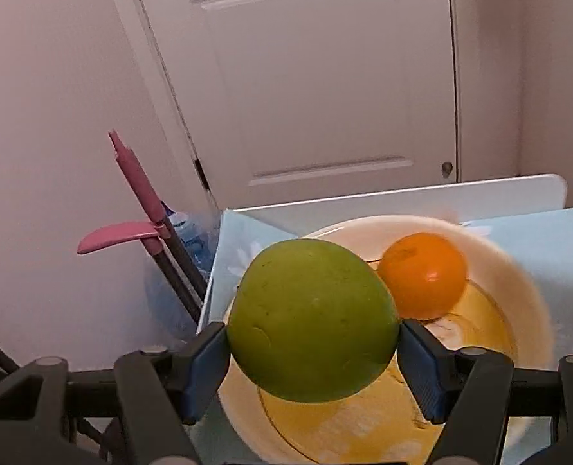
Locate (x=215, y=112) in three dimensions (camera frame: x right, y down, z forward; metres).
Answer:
(-0.203, -0.338, 1.314)

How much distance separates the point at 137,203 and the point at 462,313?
1015 mm

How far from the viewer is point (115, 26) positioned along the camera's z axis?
1095 mm

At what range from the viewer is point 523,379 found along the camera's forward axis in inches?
3.55

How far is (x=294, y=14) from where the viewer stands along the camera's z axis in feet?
3.63

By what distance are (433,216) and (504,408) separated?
1.001 feet

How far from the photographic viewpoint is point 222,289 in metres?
0.33

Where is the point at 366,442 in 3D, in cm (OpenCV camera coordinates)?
(4.4, 12.1, 25.4)

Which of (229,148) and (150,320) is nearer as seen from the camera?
(150,320)

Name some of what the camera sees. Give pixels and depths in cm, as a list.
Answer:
- green apple (313, 322): 13.2 cm
- cream bowl (525, 293): 27.2 cm

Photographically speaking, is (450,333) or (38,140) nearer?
(450,333)

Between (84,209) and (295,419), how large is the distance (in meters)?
0.82

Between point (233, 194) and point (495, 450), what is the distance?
147.6 cm

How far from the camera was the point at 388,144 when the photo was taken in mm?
1348

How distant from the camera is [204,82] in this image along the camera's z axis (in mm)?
1253

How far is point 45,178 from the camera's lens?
2.719 ft

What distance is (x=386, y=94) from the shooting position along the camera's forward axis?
123.7cm

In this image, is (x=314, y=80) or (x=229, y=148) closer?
(x=314, y=80)
